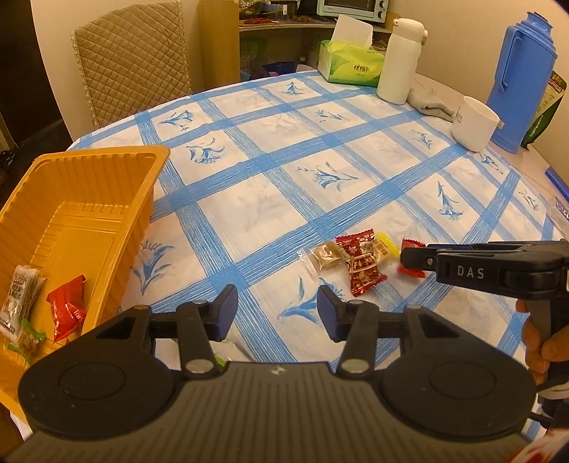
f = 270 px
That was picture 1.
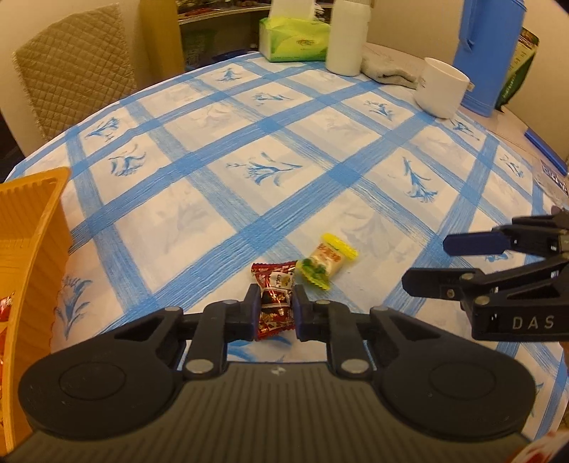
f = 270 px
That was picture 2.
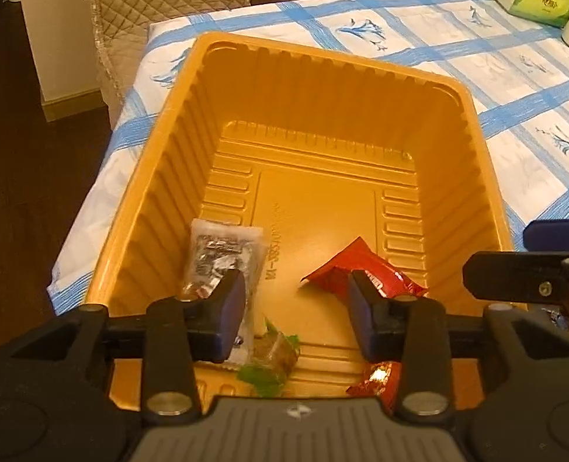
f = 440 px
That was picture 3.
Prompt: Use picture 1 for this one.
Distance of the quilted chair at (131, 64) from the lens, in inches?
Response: 29.4in

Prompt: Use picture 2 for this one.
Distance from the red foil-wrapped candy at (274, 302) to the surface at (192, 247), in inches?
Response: 3.6in

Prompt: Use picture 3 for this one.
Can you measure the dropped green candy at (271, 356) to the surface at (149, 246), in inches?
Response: 3.3in

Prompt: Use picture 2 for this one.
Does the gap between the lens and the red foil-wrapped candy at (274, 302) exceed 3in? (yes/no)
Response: yes

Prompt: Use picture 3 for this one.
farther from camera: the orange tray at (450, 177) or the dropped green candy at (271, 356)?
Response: the orange tray

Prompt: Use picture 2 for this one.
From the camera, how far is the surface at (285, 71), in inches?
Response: 16.6in

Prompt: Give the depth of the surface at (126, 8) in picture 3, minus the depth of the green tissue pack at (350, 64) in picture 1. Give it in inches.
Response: 16.5in

